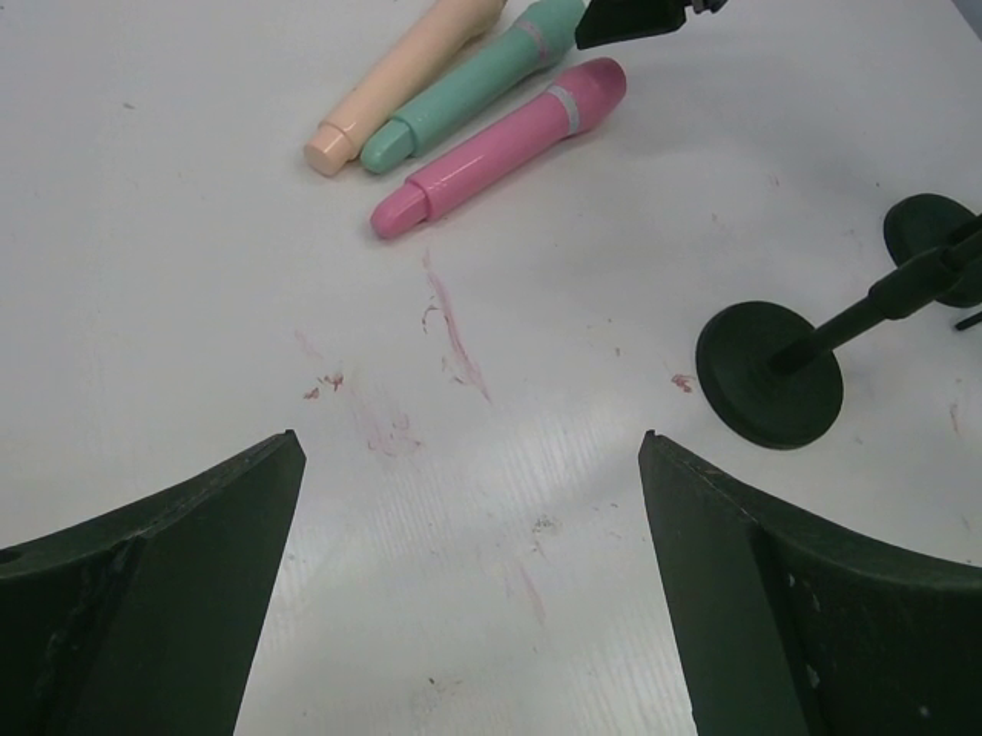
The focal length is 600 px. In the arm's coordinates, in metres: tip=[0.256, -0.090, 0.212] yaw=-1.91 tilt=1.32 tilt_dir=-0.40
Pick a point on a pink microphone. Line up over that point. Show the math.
Pink microphone: pixel (588, 91)
Spot straight below the gripper: (400, 562)
Gap right in the picture ≈ 0.113 m
Gap up in the picture ≈ 0.330 m
Picture right, in the arm's axes = (cos(yaw), sin(yaw)) = (cos(-1.91), sin(-1.91)) = (-0.333, -0.943)
Picture up, in the arm's axes = (-sin(yaw), cos(yaw)) = (0.943, -0.333)
Move = gap right · picture right + gap up · picture up = 0.113 · (-0.333, -0.943) + 0.330 · (0.943, -0.333) = (0.274, -0.216) m
Goal = tip + move = (0.256, -0.090) + (0.274, -0.216) = (0.530, -0.306) m
Length of the move = √(0.274² + (-0.216)²) = 0.349 m
Lined up already (within 0.02 m)? 0.349 ≥ 0.02, so no
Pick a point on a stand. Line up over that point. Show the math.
Stand: pixel (769, 371)
Spot straight below the gripper: (400, 562)
Gap right in the picture ≈ 0.243 m
Gap up in the picture ≈ 0.130 m
Picture right, in the arm's axes = (cos(yaw), sin(yaw)) = (cos(-1.91), sin(-1.91)) = (-0.333, -0.943)
Picture up, in the arm's axes = (-sin(yaw), cos(yaw)) = (0.943, -0.333)
Move = gap right · picture right + gap up · picture up = 0.243 · (-0.333, -0.943) + 0.130 · (0.943, -0.333) = (0.042, -0.272) m
Goal = tip + move = (0.256, -0.090) + (0.042, -0.272) = (0.298, -0.362) m
Length of the move = √(0.042² + (-0.272)²) = 0.275 m
Lined up already (within 0.02 m)? 0.275 ≥ 0.02, so no
